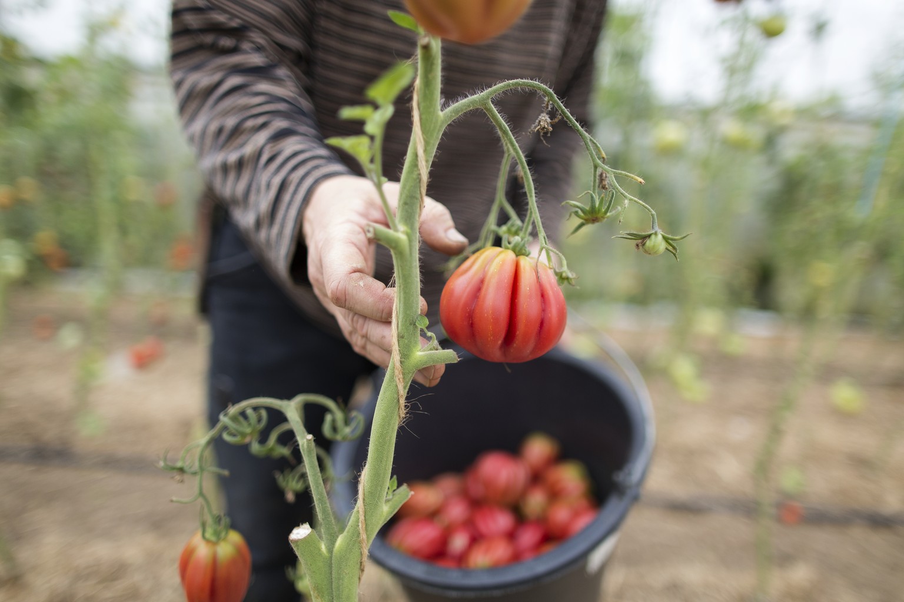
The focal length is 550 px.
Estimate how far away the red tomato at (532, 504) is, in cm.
104.2
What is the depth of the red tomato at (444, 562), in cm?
90.4
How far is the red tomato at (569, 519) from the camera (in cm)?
97.2
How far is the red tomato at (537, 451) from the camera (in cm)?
110.2
